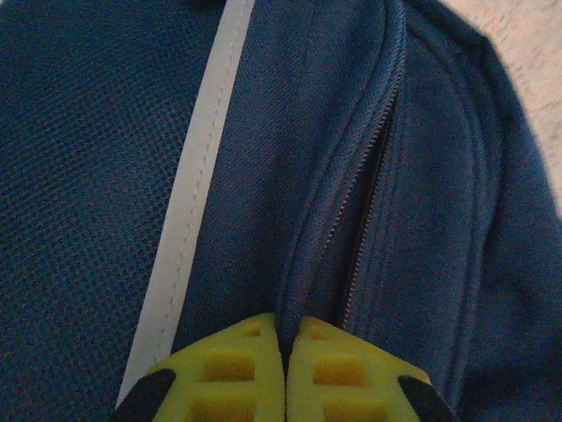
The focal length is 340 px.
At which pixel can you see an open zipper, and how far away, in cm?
(368, 185), 10.2 cm

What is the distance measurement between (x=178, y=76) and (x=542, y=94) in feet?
0.682

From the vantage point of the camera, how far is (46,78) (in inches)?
3.78

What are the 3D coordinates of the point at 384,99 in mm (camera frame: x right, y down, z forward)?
(27, -29, 89)

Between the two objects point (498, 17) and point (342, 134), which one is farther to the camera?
point (498, 17)

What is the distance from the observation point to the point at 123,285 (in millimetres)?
86

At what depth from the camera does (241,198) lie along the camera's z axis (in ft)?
0.322

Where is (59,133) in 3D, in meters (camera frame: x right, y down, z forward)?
(-0.061, -0.021, 0.093)

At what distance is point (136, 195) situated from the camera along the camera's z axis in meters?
0.092

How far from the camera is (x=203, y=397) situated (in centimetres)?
5.7

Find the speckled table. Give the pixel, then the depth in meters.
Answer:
(531, 36), 0.204 meters

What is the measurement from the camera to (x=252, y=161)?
0.101 meters

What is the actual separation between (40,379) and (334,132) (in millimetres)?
91

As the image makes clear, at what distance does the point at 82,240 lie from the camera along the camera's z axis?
3.41 inches

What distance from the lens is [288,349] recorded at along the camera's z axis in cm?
7.4

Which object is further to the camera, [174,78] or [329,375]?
[174,78]

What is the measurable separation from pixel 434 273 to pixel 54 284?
115 mm

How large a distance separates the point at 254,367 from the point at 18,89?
0.097m

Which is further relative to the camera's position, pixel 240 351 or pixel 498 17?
pixel 498 17
